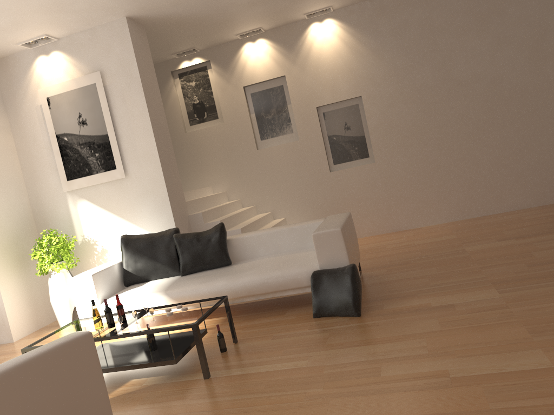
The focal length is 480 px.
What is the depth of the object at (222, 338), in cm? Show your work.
Opposite edges: (217, 324), (224, 352)
Real span ≈ 24.3 cm
Apparent span = sqrt((224 - 217)^2 + (352 - 324)^2) = 29 px
Depth = focal length * real span / apparent span = 480 * 24.3 / 29 = 402.2 cm
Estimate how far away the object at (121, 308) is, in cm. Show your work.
Opposite edges: (116, 294), (123, 324)
Real span ≈ 25.5 cm
Apparent span = sqrt((123 - 116)^2 + (324 - 294)^2) = 31 px
Depth = focal length * real span / apparent span = 480 * 25.5 / 31 = 394.8 cm
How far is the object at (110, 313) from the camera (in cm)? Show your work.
Opposite edges: (105, 298), (112, 328)
Real span ≈ 24.8 cm
Apparent span = sqrt((112 - 105)^2 + (328 - 298)^2) = 31 px
Depth = focal length * real span / apparent span = 480 * 24.8 / 31 = 384.0 cm
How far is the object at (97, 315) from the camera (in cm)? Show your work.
Opposite edges: (92, 299), (99, 330)
Real span ≈ 25.8 cm
Apparent span = sqrt((99 - 92)^2 + (330 - 299)^2) = 32 px
Depth = focal length * real span / apparent span = 480 * 25.8 / 32 = 387.0 cm
